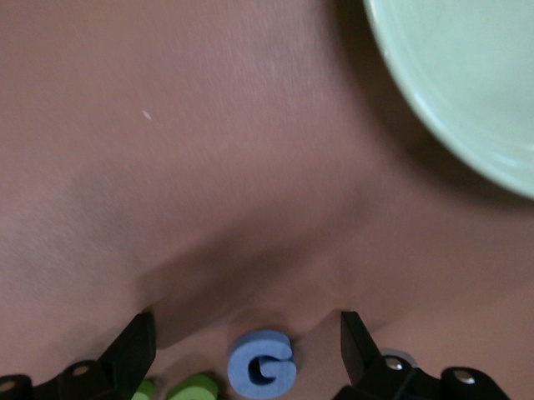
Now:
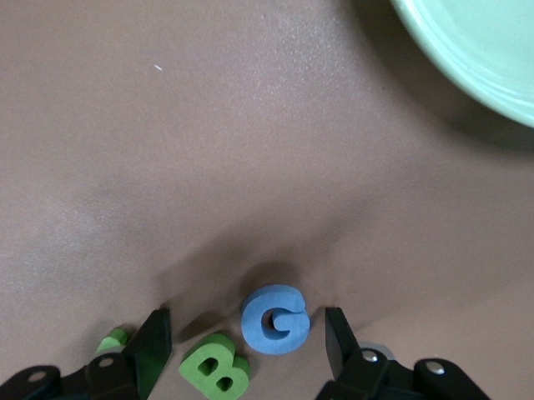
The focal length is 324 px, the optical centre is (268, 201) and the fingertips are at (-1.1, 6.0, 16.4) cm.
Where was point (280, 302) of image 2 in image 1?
[267, 349]
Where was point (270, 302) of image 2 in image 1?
[257, 350]
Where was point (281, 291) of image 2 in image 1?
[268, 338]
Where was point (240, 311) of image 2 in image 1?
[227, 355]
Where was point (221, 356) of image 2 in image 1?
[204, 399]
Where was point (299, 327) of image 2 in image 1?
[285, 373]
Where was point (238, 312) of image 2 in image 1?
[224, 355]
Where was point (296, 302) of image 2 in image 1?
[283, 350]
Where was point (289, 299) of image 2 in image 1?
[276, 347]
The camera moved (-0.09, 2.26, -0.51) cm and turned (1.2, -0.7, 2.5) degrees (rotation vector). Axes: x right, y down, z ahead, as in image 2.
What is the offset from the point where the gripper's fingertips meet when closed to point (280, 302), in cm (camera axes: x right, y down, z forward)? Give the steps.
In image 1: (267, 349)
Lens distortion: small
Without the rotation = (267, 349) rotated by (-1.2, 0.7, -2.5) degrees = (278, 357)
Disparity in y = 357 - 302 = 55 px
Pixels from centre = 357 - 201 = 156 px
Depth = (focal length × move down - pixels from centre × move ahead) / disparity = (324 × 2.26 - 156 × (-0.51)) / 55 = (732.24 - (-79.56)) / 55 = 811.8 / 55 = 14.8 cm
Right of the camera = (x - centre x) × depth / focal length = (280 - 268) × 14.8 / 324 = 0.5 cm
Down from the camera = (y - centre y) × depth / focal length = (302 - 201) × 14.8 / 324 = 4.6 cm
From the fingertips = (right, down, depth) - fingertips = (0.5, 4.6, 14.8) - (-1.1, 6.0, 16.4) = (1.6, -1.4, -1.6) cm
If I closed now, would that point be between the fingertips? maybe
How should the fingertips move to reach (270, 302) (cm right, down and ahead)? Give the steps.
In image 1: (257, 350)
Lens distortion: small
Without the rotation = (257, 350) rotated by (-1.2, 0.7, -2.5) degrees = (268, 359)
Disparity in y = 359 - 302 = 57 px
Pixels from centre = 359 - 201 = 158 px
Depth = (focal length × move down - pixels from centre × move ahead) / disparity = (324 × 2.26 - 158 × (-0.51)) / 57 = (732.24 - (-80.58)) / 57 = 812.82 / 57 = 14.3 cm
Right of the camera = (x - centre x) × depth / focal length = (270 - 268) × 14.3 / 324 = 0.1 cm
Down from the camera = (y - centre y) × depth / focal length = (302 - 201) × 14.3 / 324 = 4.5 cm
From the fingertips = (right, down, depth) - fingertips = (0.1, 4.5, 14.3) - (-1.1, 6.0, 16.4) = (1.2, -1.5, -2.1) cm
If I closed now, would that point be between the fingertips? maybe
